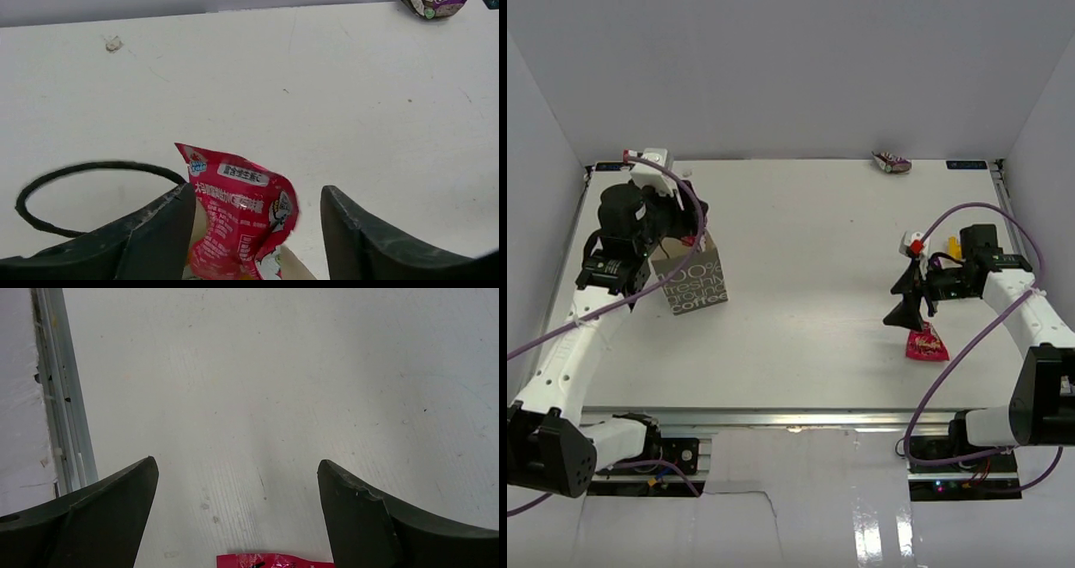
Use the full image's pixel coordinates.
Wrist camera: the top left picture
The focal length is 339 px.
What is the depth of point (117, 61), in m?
0.492
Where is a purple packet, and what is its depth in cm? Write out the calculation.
Pixel: (432, 3)
Endpoints: (400, 1), (459, 10)
Size in the image = sqrt((459 - 400)**2 + (10 - 1)**2) = 60 px
Physical size ~ 10.4 cm
Depth = focal length * physical size / size in the image = 339 * 10.4 / 60 = 58.8 cm
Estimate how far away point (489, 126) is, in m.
0.548
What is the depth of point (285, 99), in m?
0.509
